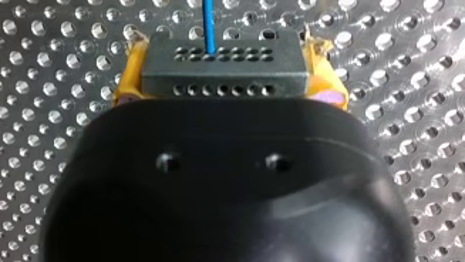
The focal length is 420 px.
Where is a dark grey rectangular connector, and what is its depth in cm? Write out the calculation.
Location: (255, 67)
Edges: (144, 64), (305, 64)
Size in the image = 305 - 144 = 161 px
True size ≈ 4.2 cm
Distance from the camera = focal length · true size / size in the image = 420 · 4.2 / 161 = 11.0 cm
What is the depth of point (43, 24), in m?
0.262
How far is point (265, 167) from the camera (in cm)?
7.1
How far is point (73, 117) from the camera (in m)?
0.285
